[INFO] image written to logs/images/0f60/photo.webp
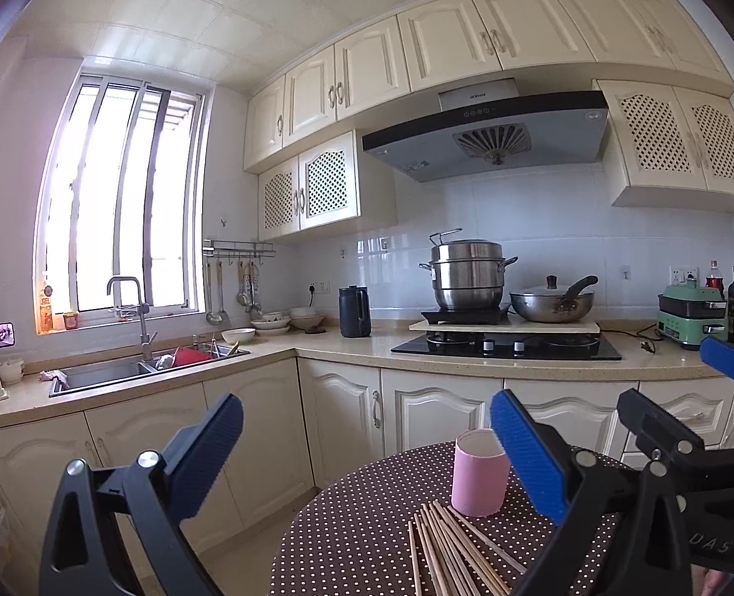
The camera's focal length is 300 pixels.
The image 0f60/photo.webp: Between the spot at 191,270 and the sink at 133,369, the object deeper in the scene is the spot at 191,270.
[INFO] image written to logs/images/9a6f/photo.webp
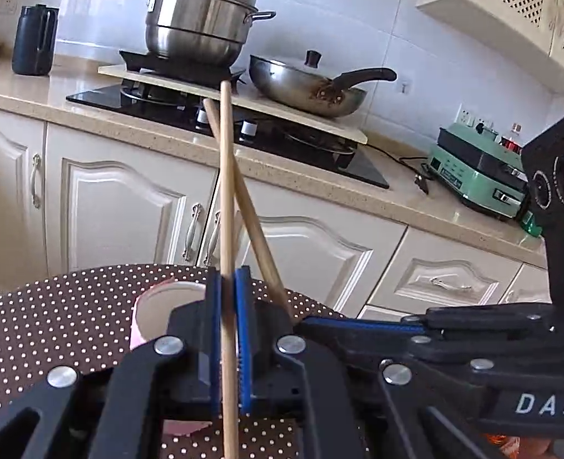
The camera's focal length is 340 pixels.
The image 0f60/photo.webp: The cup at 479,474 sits 12.6 inches from the camera.
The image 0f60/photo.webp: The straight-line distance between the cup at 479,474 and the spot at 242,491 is 39.6 inches.
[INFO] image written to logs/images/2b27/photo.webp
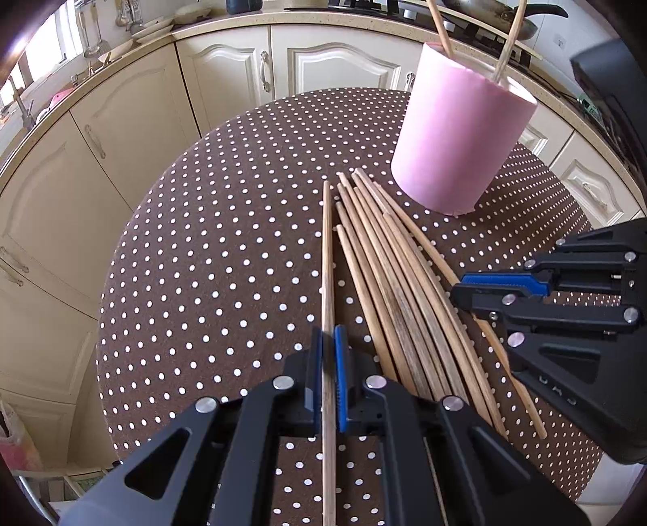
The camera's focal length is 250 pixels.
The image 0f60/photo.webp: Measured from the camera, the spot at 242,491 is 36.1 inches away.
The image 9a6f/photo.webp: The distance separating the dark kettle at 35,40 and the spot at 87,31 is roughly 13.3 inches.
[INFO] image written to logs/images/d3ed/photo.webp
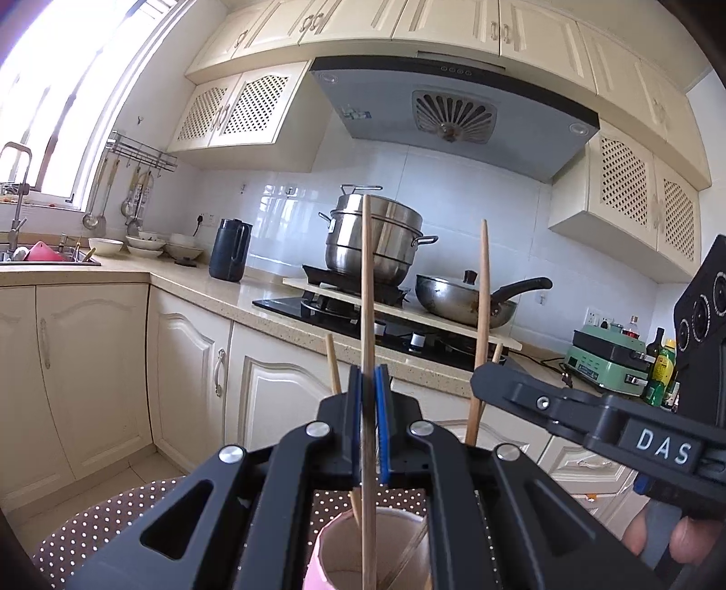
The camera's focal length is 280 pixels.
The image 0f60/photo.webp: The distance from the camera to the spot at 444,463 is 18.7 inches.
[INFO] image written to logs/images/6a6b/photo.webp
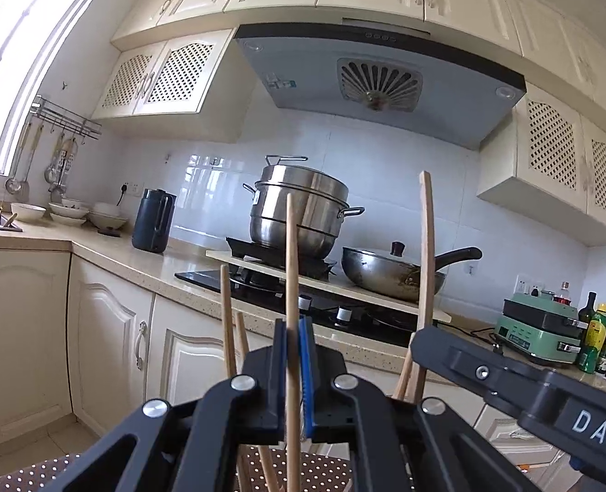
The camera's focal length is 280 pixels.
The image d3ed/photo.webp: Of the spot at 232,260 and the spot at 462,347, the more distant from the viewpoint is the spot at 232,260.
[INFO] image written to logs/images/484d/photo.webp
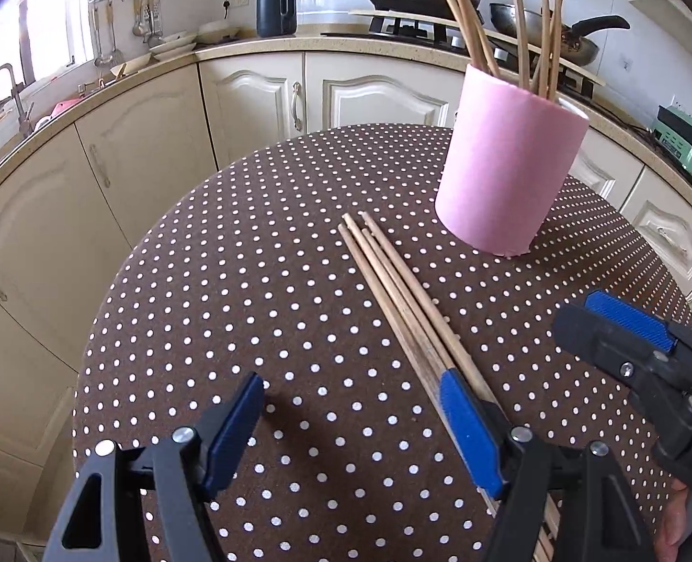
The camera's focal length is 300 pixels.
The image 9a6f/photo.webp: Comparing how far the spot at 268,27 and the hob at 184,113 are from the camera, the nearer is the hob at 184,113.
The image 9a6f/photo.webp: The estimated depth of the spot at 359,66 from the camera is 41.9 inches.
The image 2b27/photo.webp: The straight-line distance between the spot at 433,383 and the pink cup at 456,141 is 5.4 inches.
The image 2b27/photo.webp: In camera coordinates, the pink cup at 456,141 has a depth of 4.7 inches.
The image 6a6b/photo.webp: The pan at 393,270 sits 26.2 inches from the camera.
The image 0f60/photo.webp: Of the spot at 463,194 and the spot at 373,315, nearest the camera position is the spot at 463,194.
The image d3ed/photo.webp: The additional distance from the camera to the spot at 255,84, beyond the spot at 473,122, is 4.8 inches.
